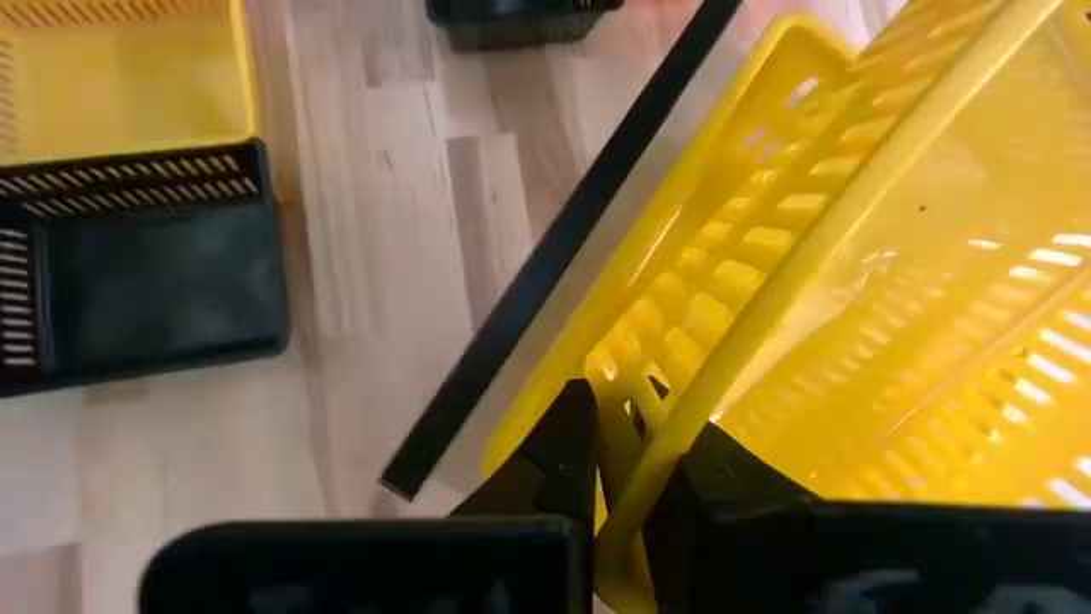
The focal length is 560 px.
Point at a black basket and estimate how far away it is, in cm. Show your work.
Pixel: (142, 266)
Edges: (122, 156), (146, 373)
Size in pixels = sqrt((146 - 122)^2 + (373 - 156)^2) = 218 px
True size: about 11.6 cm
Distance from the camera = focal length * true size / size in pixels = 560 * 11.6 / 218 = 29.8 cm
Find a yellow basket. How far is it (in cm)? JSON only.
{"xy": [842, 289], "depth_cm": 17.8}
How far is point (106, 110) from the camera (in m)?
0.331
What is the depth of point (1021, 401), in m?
0.175
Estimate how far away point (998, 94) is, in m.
0.155
